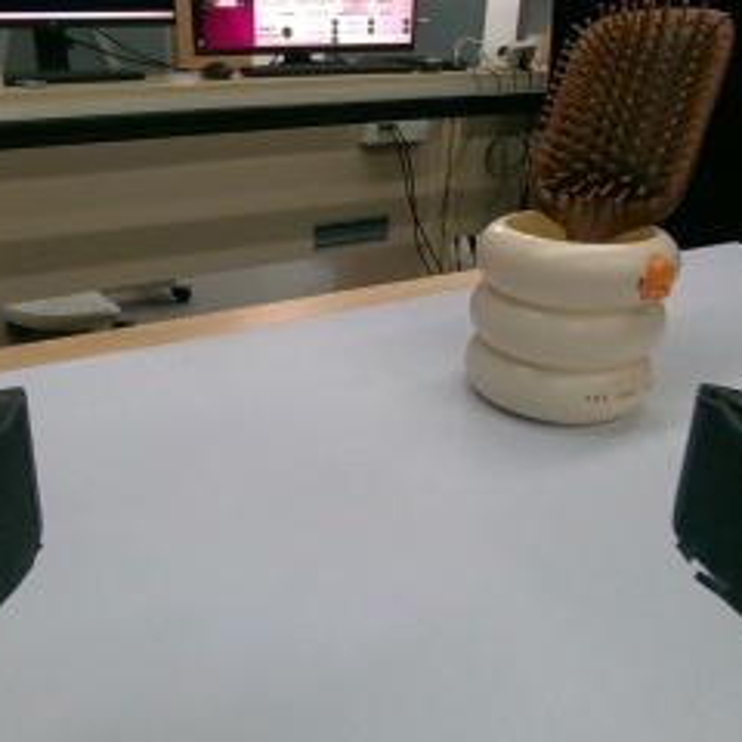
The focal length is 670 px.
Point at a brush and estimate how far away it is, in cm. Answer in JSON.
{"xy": [644, 66], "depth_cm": 34.6}
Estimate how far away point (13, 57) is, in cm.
177.1
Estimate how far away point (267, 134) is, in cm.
150.5
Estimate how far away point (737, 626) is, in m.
0.24
